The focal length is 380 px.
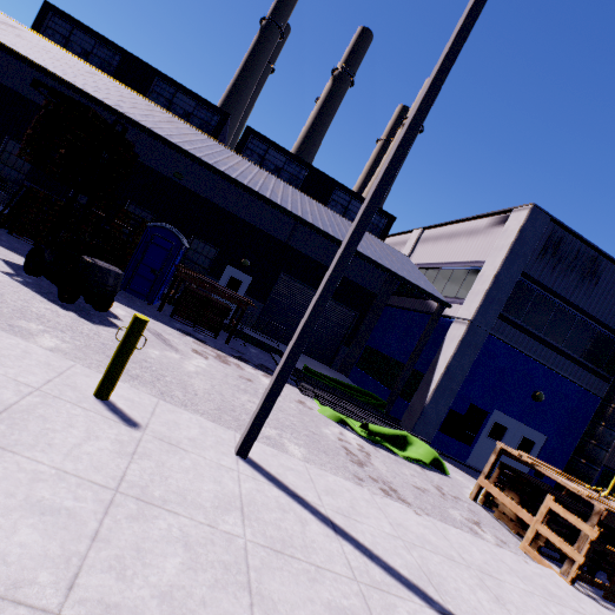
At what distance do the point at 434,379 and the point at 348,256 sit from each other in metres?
11.2

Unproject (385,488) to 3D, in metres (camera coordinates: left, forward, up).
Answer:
(-1.57, 7.71, -3.67)

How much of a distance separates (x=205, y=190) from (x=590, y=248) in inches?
682

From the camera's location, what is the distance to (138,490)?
3421 mm

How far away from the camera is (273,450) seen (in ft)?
20.0

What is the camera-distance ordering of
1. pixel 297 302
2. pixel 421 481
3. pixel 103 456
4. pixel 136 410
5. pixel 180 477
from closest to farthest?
pixel 103 456, pixel 180 477, pixel 136 410, pixel 421 481, pixel 297 302

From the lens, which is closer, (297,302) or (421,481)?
(421,481)

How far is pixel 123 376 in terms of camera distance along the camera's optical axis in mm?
6172

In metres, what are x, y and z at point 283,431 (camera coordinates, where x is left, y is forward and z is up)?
(0.52, 7.77, -2.58)

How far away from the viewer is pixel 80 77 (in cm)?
1397

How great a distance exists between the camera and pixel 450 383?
14897 mm

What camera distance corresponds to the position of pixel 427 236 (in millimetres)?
22127

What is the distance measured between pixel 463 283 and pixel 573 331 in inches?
185

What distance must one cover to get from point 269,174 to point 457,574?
18.1 metres

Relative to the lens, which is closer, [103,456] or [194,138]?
[103,456]

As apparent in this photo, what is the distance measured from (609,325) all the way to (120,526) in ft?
64.5

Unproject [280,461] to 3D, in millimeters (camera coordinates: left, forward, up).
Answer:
(427, 5843, -2406)

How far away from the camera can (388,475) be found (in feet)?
28.5

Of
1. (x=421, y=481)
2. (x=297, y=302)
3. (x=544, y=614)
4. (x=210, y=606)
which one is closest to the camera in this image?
(x=210, y=606)

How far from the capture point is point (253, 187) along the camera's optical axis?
14217 mm

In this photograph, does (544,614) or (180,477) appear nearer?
(180,477)

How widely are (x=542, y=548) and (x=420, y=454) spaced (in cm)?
345

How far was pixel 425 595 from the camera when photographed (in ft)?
14.2
